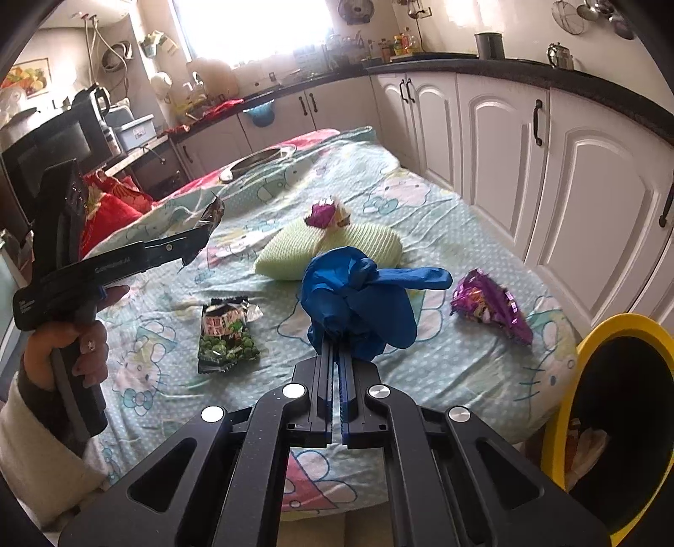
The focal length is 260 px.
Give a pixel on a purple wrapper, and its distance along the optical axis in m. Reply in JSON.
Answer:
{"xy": [490, 304], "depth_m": 0.145}

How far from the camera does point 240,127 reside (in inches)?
50.31

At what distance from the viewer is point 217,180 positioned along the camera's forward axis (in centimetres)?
59.0

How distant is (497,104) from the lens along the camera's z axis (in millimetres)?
520

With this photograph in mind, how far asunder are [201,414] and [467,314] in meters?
0.174

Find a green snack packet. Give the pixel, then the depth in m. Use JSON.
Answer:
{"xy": [227, 337], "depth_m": 0.202}

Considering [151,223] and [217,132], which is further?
[217,132]

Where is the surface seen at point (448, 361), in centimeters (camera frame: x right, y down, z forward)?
(7.5, 5.6, 15.3)

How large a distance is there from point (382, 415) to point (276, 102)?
5.283ft

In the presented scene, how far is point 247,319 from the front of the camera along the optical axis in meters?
0.217

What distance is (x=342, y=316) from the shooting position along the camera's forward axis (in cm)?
10.9

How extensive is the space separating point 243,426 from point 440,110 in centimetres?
113.7

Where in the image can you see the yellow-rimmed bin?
(589, 357)

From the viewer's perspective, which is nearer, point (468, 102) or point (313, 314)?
point (313, 314)

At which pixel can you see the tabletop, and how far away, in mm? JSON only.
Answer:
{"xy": [420, 219], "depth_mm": 265}

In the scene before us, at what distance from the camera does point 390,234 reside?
22.1cm

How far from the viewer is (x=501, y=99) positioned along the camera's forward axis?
0.493 metres

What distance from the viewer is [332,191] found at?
358 mm

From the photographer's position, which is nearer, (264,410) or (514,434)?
(264,410)

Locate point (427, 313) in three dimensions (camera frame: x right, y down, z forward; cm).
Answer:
(7.0, 2.8, 18.6)

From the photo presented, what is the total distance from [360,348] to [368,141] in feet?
1.691
